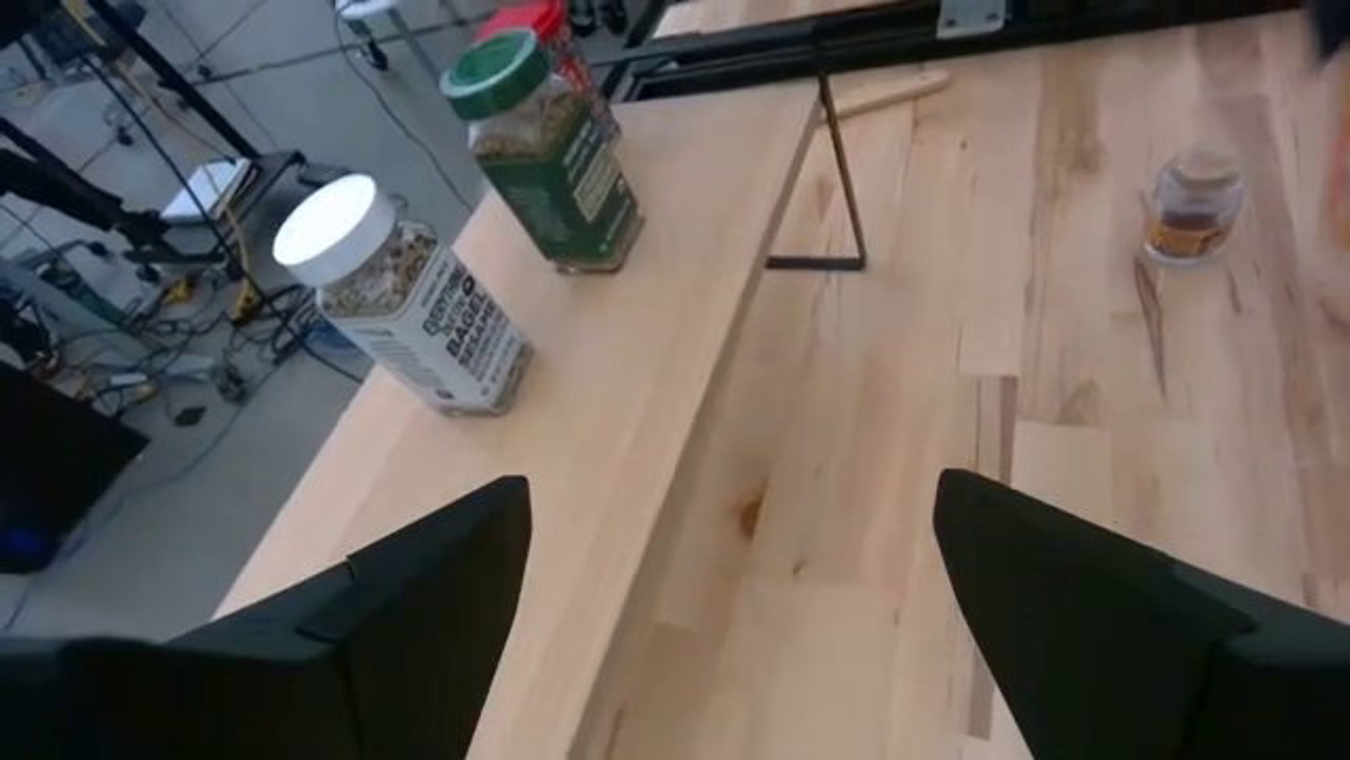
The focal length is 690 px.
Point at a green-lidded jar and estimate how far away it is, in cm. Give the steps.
Location: (541, 146)
Edges: (480, 43), (615, 268)
Span in pixels = √((615 - 480)² + (268 - 43)²) = 262 px
Real span ≈ 11.1 cm
Distance = focal length · real span / span in pixels = 690 · 11.1 / 262 = 29.2 cm
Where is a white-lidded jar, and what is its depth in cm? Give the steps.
Location: (406, 302)
Edges: (299, 203), (514, 394)
Span in pixels = √((514 - 299)² + (394 - 203)²) = 288 px
Real span ≈ 11.2 cm
Distance = focal length · real span / span in pixels = 690 · 11.2 / 288 = 26.8 cm
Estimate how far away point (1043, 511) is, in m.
0.09
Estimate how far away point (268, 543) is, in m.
0.32
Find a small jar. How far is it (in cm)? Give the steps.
Location: (1203, 188)
Edges: (1176, 262), (1214, 147)
Span in pixels = √((1214 - 1176)² + (262 - 147)²) = 121 px
Real span ≈ 6.3 cm
Distance = focal length · real span / span in pixels = 690 · 6.3 / 121 = 35.9 cm
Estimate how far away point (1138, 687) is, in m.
0.07
